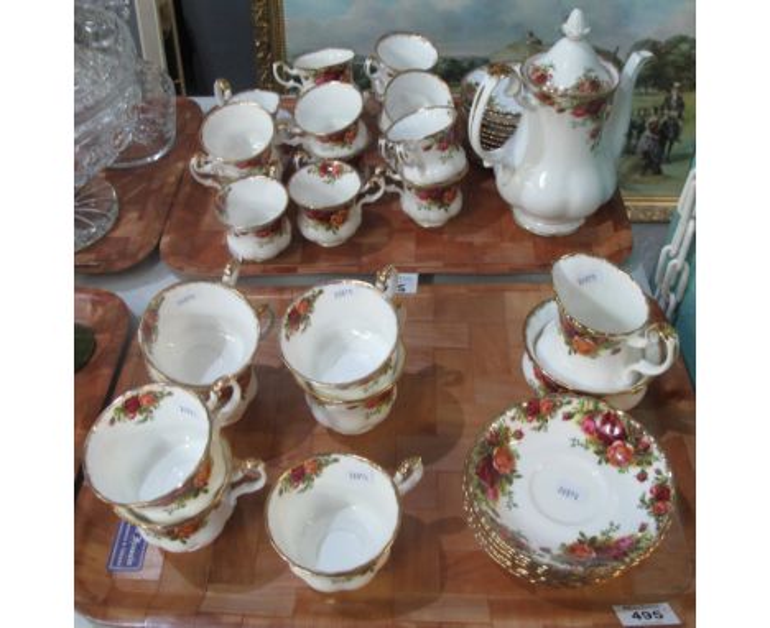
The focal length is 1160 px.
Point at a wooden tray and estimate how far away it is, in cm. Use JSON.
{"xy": [397, 239], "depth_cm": 115.8}
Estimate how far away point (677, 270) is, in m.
1.056
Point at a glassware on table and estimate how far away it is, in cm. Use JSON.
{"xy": [152, 119], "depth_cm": 128.6}
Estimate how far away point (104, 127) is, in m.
1.094
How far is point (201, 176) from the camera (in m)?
1.208
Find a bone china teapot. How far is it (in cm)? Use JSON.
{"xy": [560, 130], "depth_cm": 106.0}
